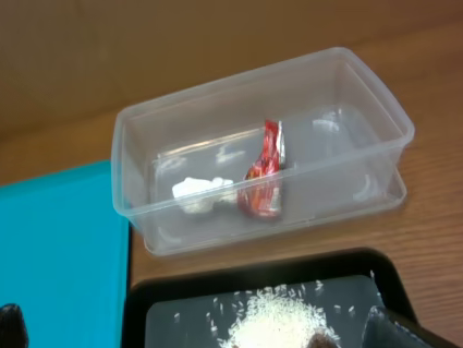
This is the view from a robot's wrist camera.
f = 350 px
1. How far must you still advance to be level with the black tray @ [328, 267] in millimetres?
233 millimeters
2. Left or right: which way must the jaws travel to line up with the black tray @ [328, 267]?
right
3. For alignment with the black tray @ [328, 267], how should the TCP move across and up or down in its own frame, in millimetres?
140 millimeters to the right, 151 millimeters down
